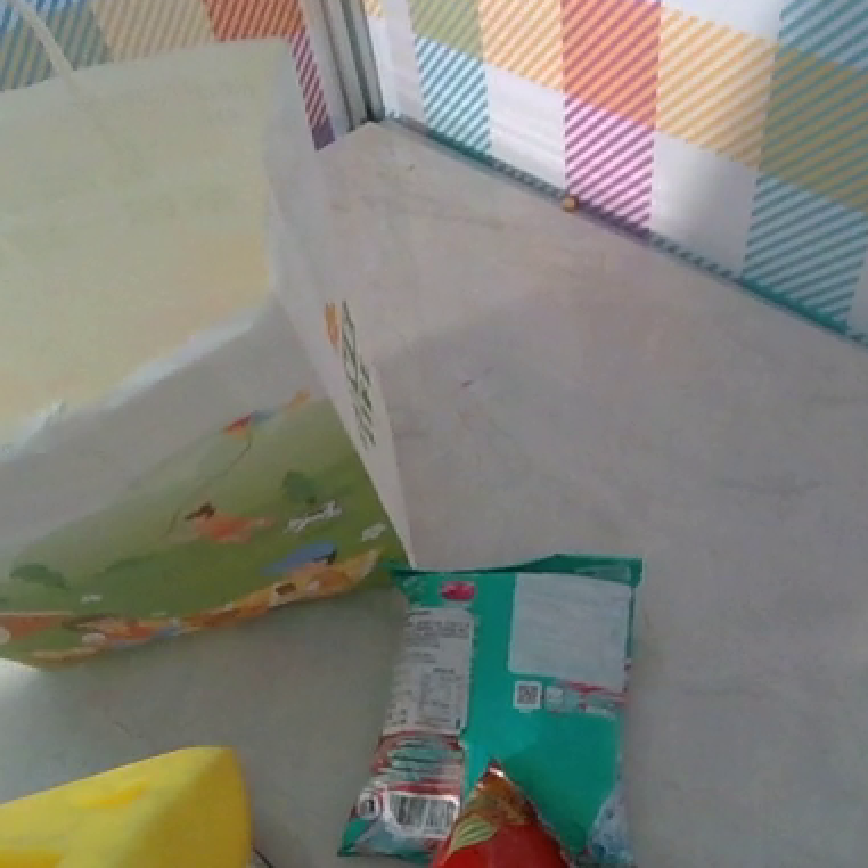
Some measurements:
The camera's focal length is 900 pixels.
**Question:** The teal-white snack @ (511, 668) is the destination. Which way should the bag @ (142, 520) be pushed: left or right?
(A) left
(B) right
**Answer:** B

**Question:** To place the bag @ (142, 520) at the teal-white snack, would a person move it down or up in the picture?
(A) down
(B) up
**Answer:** A

